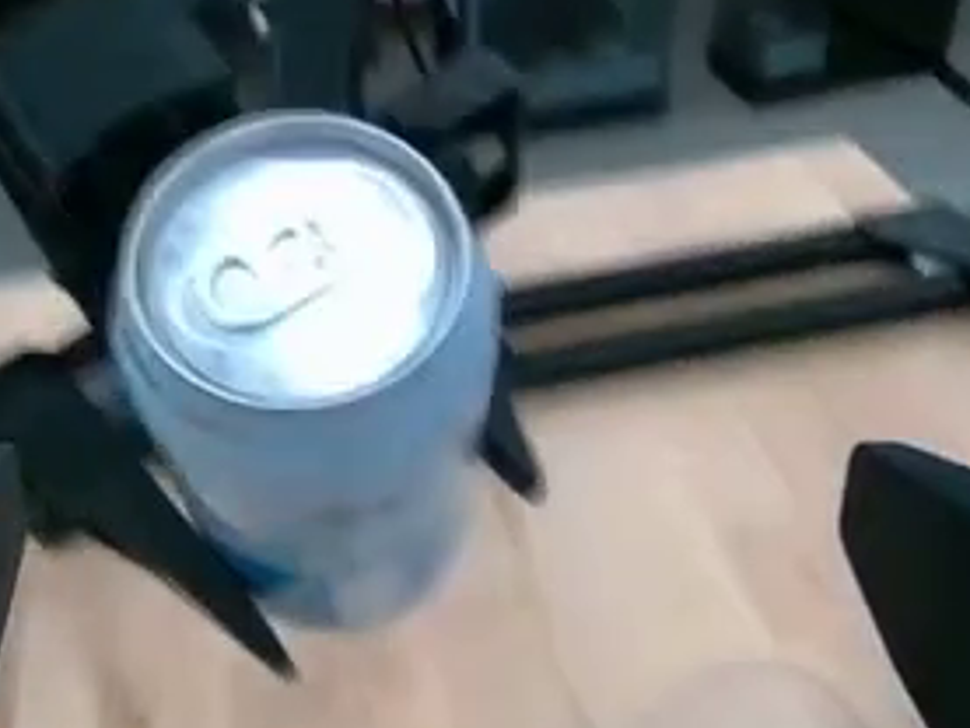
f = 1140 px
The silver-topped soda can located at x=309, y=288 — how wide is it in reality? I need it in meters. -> 0.063
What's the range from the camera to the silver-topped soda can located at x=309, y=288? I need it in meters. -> 0.181
